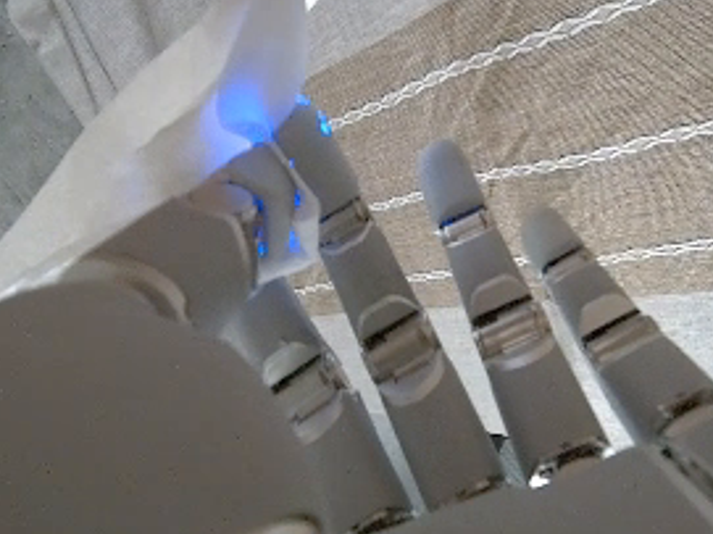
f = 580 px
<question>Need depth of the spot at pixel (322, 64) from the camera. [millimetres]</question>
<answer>Roughly 678 millimetres from the viewpoint.</answer>
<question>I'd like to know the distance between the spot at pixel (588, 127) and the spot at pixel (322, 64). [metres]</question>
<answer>About 0.298 metres.</answer>
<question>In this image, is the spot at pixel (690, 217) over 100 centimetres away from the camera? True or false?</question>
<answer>false</answer>
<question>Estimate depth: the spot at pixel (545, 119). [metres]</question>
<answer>It's roughly 0.554 metres from the lens.</answer>
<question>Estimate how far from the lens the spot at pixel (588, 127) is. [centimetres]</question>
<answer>Maybe 53.4 centimetres.</answer>
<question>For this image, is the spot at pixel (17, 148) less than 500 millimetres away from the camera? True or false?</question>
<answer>false</answer>
